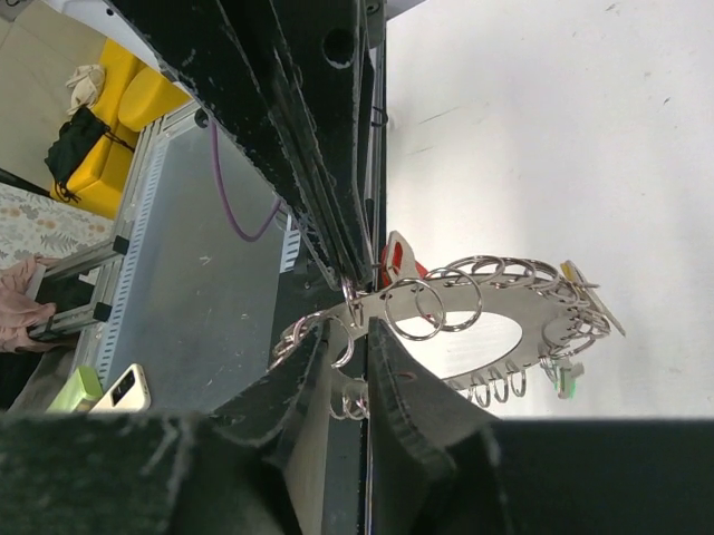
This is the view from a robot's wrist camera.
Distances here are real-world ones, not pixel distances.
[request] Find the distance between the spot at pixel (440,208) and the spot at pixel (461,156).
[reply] 6.2cm
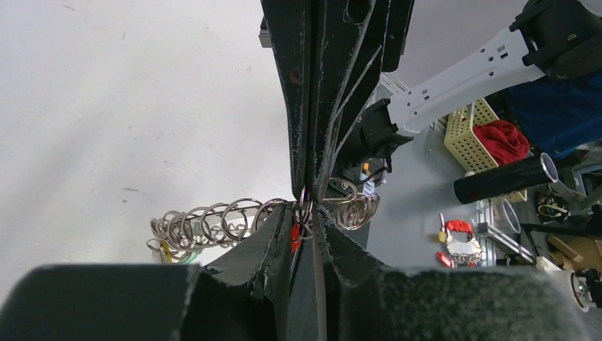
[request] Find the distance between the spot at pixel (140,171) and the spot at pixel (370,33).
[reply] 35.9cm
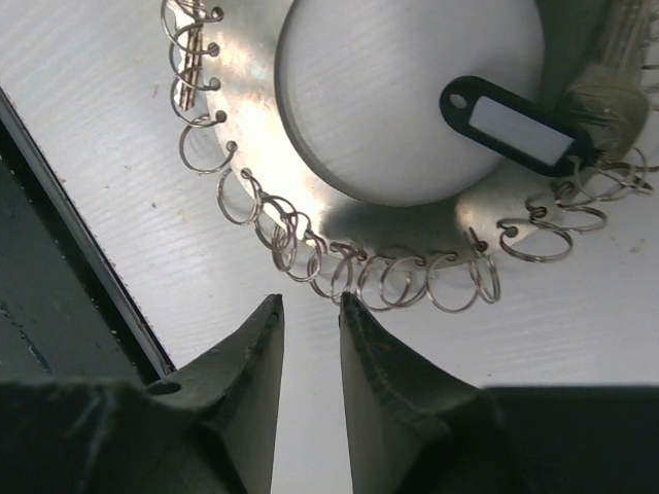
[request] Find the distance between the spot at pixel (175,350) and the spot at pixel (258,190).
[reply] 10.5cm
